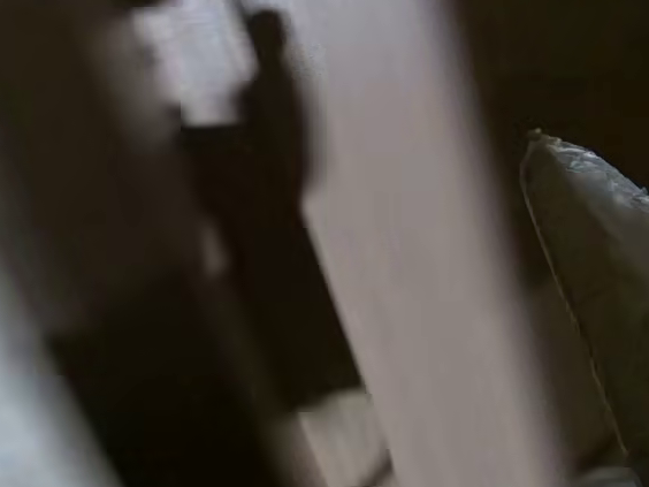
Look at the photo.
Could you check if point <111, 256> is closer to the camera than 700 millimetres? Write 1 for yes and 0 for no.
1
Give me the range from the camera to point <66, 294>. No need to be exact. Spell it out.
Five hundred fifty-one millimetres
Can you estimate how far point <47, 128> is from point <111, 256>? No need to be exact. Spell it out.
One hundred ten millimetres
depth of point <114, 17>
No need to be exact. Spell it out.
Four hundred sixty-five millimetres
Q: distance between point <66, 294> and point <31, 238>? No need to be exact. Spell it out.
Fifty-four millimetres
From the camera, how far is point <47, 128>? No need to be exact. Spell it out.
Four hundred ninety millimetres
